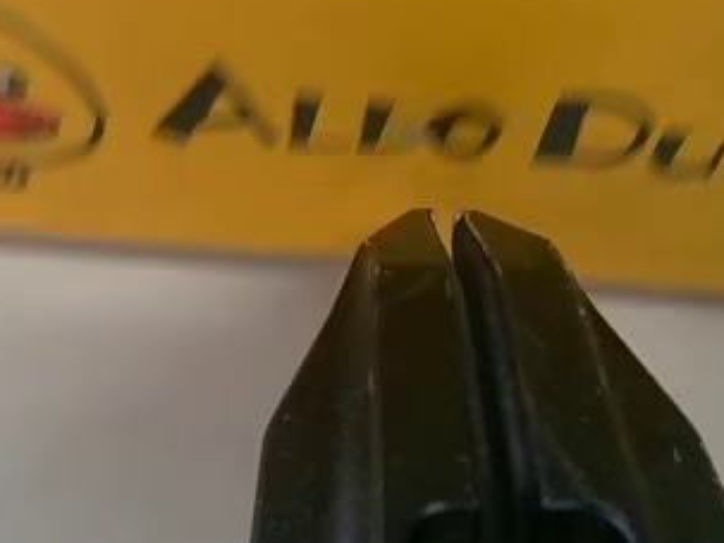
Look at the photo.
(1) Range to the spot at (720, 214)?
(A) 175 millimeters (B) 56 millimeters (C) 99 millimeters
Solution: C
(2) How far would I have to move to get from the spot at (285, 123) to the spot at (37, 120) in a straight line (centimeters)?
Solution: 2.5 centimeters
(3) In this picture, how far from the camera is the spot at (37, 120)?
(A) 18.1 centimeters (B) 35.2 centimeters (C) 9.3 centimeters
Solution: C
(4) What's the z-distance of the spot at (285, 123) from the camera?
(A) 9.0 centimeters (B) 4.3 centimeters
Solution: A
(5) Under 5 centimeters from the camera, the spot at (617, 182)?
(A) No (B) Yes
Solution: A
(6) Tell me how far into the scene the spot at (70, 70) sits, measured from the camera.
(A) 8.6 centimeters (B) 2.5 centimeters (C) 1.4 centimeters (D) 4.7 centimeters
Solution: A
